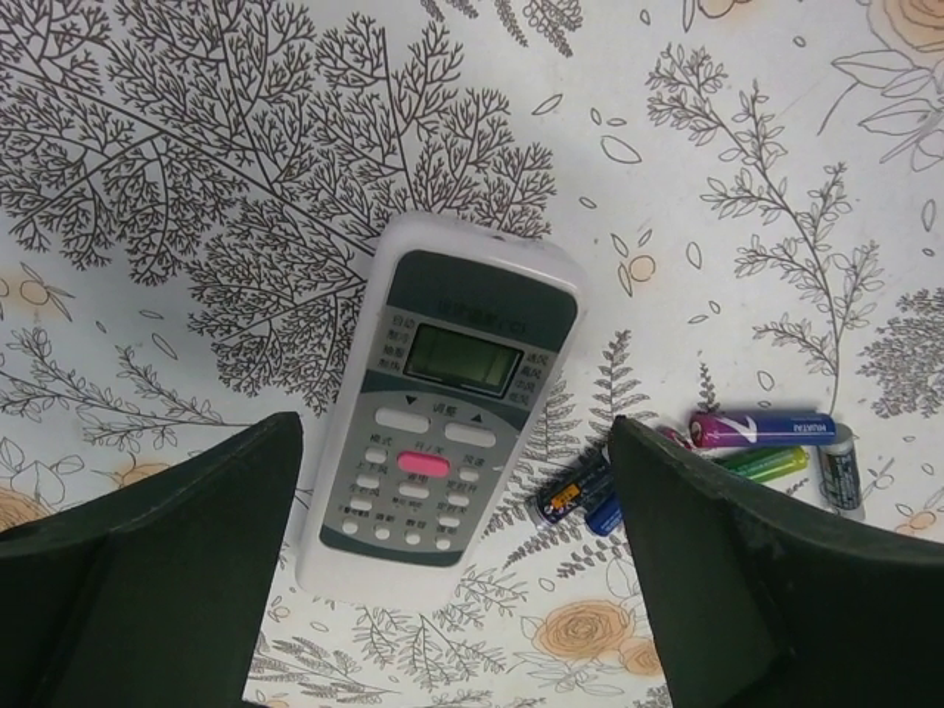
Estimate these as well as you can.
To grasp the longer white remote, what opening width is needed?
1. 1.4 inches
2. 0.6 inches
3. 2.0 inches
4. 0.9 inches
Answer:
3.
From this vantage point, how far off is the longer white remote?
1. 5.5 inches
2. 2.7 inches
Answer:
1.
